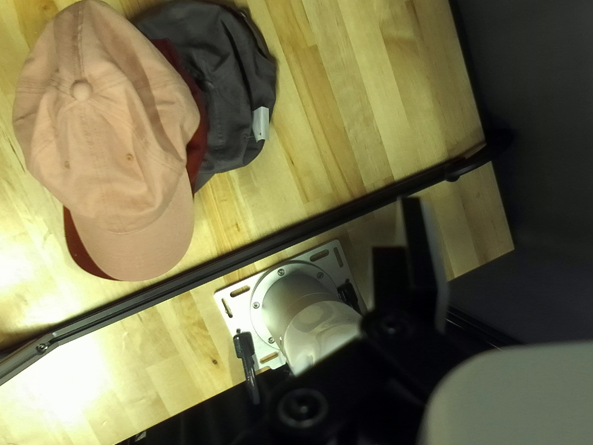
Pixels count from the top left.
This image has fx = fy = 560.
Seen from the camera, does reaching the pink hat from its left put the hand between the grey cap near x=210, y=31 and the pink hat?
(A) yes
(B) no

B

Zoomed in at the top of this image and scrolling down, which of the pink hat or the grey cap near x=210, y=31 comes into view first?
(A) the pink hat
(B) the grey cap

B

